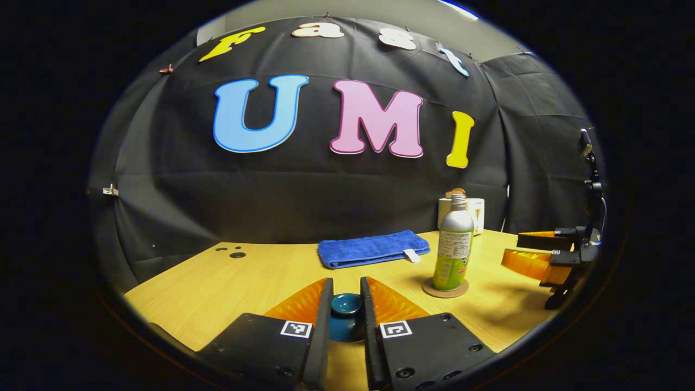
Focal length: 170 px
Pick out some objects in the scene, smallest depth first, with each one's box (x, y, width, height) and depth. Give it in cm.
silver green bottle: [433, 194, 42, 97], 23.1 cm
brown round coaster: [422, 278, 47, 20], 27.6 cm
blue letter: [213, 74, 96, 79], 43.5 cm
blue towel: [318, 230, 112, 39], 47.4 cm
pink letter: [330, 80, 93, 78], 52.1 cm
white box: [437, 198, 47, 37], 53.1 cm
yellow letter: [446, 111, 29, 57], 64.9 cm

